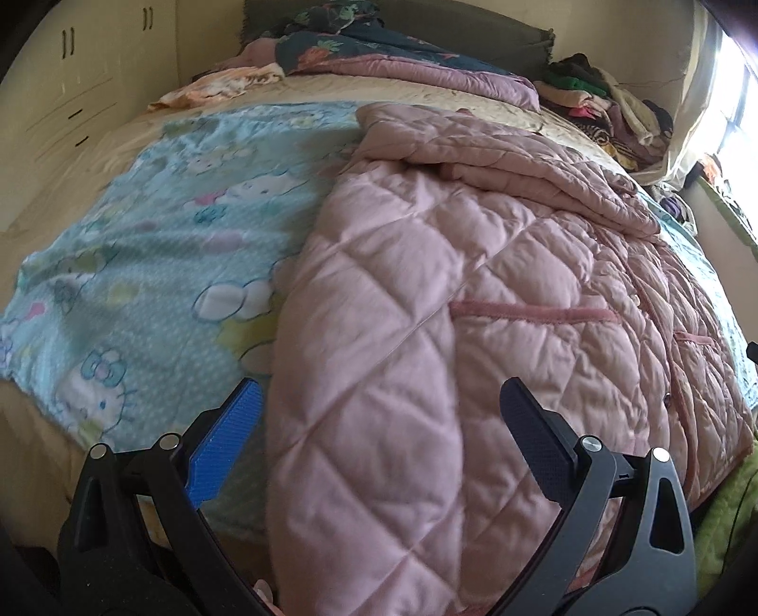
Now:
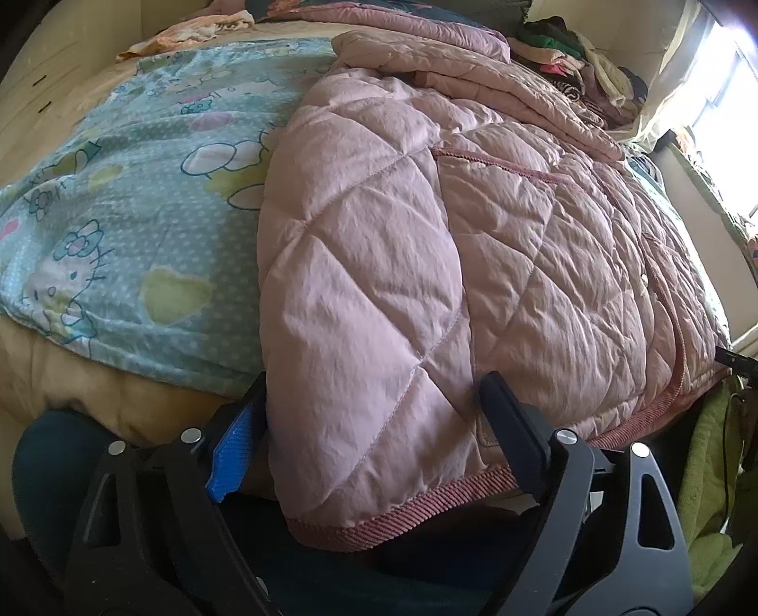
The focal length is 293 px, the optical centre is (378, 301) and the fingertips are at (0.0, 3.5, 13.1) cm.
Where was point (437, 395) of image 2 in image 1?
[420, 573]
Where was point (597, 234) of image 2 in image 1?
[619, 381]
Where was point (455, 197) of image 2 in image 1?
[467, 377]
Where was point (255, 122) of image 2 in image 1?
[267, 248]
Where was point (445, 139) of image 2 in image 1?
[467, 280]
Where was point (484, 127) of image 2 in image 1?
[512, 245]
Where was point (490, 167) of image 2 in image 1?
[512, 325]
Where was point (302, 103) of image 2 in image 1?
[316, 226]
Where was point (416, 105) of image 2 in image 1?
[439, 222]
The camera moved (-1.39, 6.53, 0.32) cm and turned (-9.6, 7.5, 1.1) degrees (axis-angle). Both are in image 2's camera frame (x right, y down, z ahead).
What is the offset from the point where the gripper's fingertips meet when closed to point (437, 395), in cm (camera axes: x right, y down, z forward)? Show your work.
Match in image 1: (420, 573)
Lens distortion: too large to triangulate
Depth ≈ 9.6 cm
Right of the camera = (x - centre x) × depth / focal length = (437 - 378) × 9.6 / 293 = 1.9 cm
Down from the camera = (y - centre y) × depth / focal length = (395 - 301) × 9.6 / 293 = 3.1 cm
Offset = (right, down, depth) - fingertips = (1.9, 3.1, 9.6) - (0.0, 3.5, 13.1) = (1.9, -0.4, -3.5) cm
Would closing now pinch that exact spot? maybe
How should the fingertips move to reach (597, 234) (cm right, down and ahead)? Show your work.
Match in image 1: (619, 381)
Lens distortion: too large to triangulate
Depth ≈ 15.0 cm
Right of the camera ≈ 14.5 cm
Down from the camera ≈ -4.5 cm
Offset = (right, down, depth) - fingertips = (14.5, -4.5, 15.0) - (0.0, 3.5, 13.1) = (14.5, -8.0, 1.9) cm
Would closing now pinch that exact spot? no
